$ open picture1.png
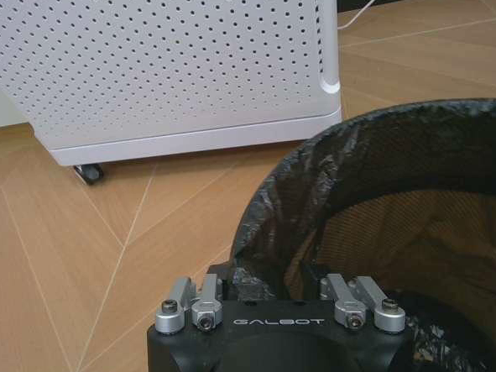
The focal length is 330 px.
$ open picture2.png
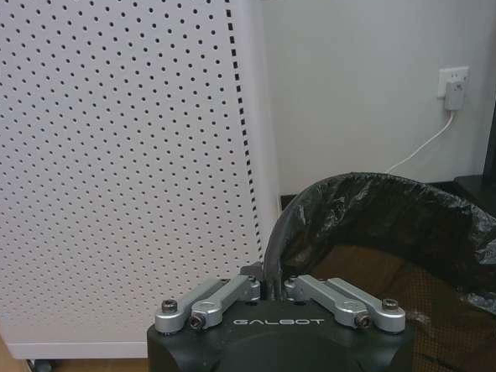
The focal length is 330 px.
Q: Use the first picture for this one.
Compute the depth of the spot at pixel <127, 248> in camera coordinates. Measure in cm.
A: roughly 54.8 centimetres
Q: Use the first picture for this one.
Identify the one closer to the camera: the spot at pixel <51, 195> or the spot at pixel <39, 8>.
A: the spot at pixel <39, 8>
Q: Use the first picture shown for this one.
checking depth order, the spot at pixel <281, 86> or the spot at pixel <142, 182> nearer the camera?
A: the spot at pixel <281, 86>
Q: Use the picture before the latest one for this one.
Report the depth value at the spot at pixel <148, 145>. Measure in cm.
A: roughly 58.9 centimetres
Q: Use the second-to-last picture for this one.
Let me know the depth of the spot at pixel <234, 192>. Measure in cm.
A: roughly 58.3 centimetres
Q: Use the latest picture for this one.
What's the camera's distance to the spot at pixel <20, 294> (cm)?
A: roughly 56.6 centimetres
